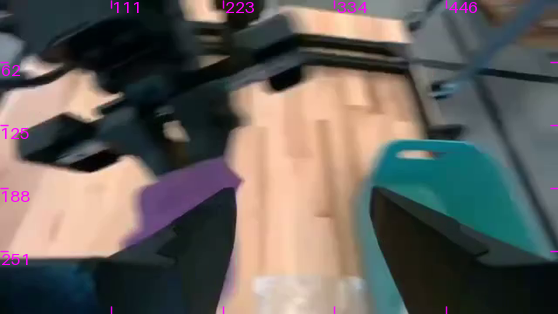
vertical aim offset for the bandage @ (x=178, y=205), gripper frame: 1.9 cm down
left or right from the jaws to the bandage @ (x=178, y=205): Left
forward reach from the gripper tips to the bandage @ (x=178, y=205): 3.0 cm
